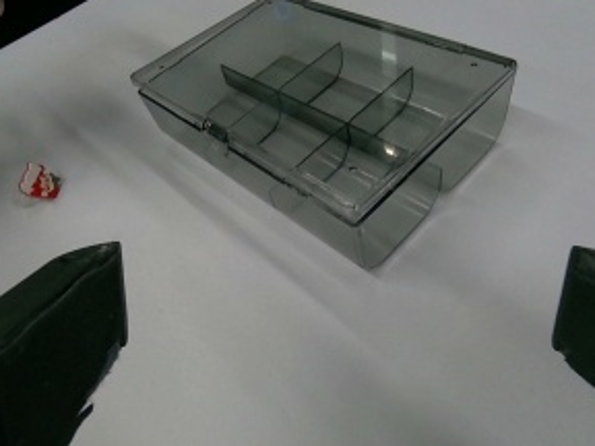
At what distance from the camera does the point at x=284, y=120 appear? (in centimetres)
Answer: 29.0
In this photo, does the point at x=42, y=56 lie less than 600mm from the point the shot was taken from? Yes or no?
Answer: Yes.
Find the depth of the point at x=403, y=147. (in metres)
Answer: 0.256
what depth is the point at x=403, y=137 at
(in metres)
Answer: 0.263
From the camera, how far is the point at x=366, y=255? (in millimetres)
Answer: 204
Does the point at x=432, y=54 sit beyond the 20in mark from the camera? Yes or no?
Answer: No.
